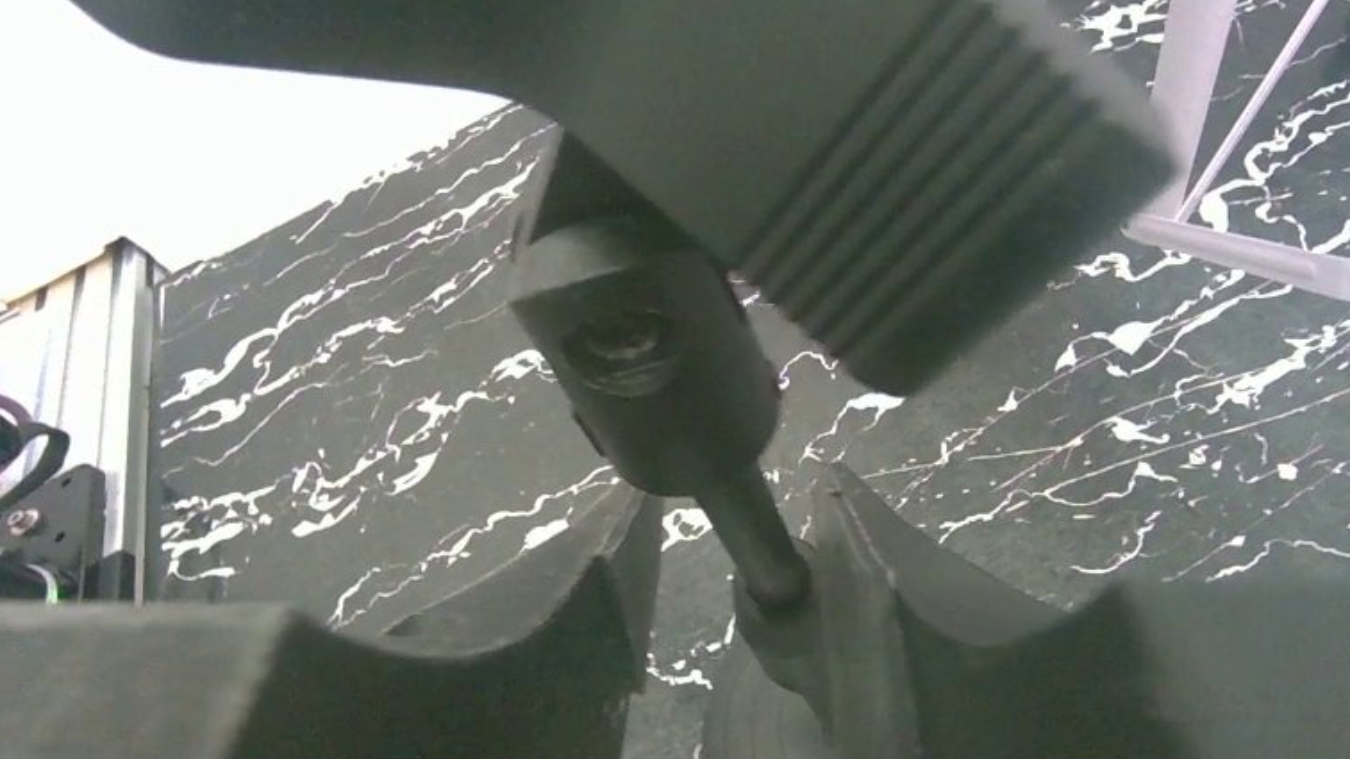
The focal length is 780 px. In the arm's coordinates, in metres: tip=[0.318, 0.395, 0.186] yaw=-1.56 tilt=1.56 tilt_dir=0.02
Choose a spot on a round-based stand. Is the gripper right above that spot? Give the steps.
Round-based stand: pixel (770, 758)
Where the gripper would land: (840, 717)
Error right in the picture ≈ -0.026 m
Error up in the picture ≈ -0.012 m
Picture right, in the arm's axes = (cos(yaw), sin(yaw)) = (cos(-1.56), sin(-1.56)) = (0.011, -1.000)
Picture up, in the arm's axes = (-sin(yaw), cos(yaw)) = (1.000, 0.011)
Move = error right × picture right + error up × picture up = -0.026 × (0.011, -1.000) + (-0.012) × (1.000, 0.011) = (-0.012, 0.026) m
New position = tip + move = (0.318, 0.395) + (-0.012, 0.026) = (0.306, 0.421) m
Distance to move = √((-0.012)² + 0.026²) = 0.029 m
Lined up (within 0.02 m)? 0.029 ≥ 0.02, so no
